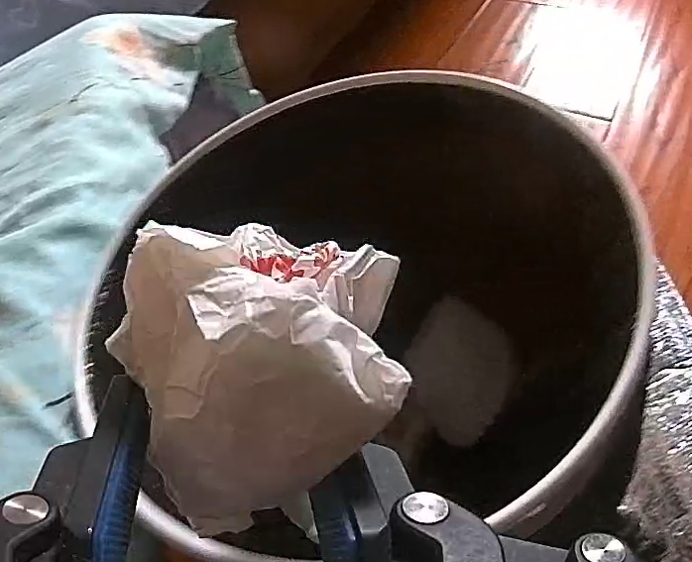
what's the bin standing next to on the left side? it's next to a light teal fabric with a pattern on it.
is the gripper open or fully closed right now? partly open, gripping something
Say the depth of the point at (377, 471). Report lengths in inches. Approximately 3.7 inches
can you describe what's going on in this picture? a gripper is holding a crumpled white paper with some red print over a round, dark bin. there's another whitish thing down inside the bin. around it you can see a shiny reddish wood floor, some teal fabric and something silvery and crinkly on the right.
